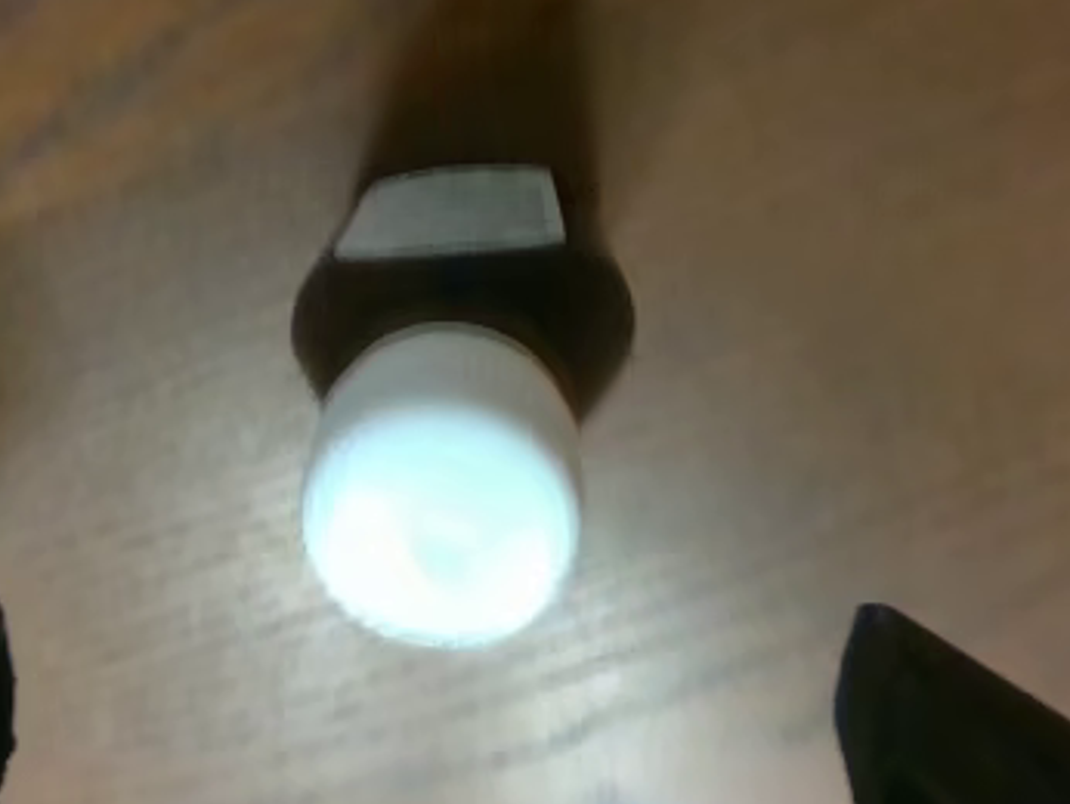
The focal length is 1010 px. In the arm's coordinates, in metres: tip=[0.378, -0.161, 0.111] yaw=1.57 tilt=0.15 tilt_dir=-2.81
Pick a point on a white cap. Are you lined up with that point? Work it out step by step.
White cap: pixel (443, 468)
Going straight down, the gripper lands at: (427, 626)
Gap right in the image: about 0.001 m
Gap up in the image: about 0.018 m
Image right, in the arm's axes = (cos(yaw), sin(yaw)) = (cos(1.57), sin(1.57)) = (0.001, 1.000)
Image up, in the arm's axes = (-sin(yaw), cos(yaw)) = (-1.000, 0.001)
Move = gap right * image right + gap up * image up = 0.001 * (0.001, 1.000) + 0.018 * (-1.000, 0.001) = (-0.018, 0.001) m
Target = tip + move = (0.378, -0.161) + (-0.018, 0.001) = (0.360, -0.160) m
Distance to move = sqrt((-0.018)^2 + 0.001^2) = 0.018 m
Lined up (within 0.02 m)? 0.018 < 0.02, so yes
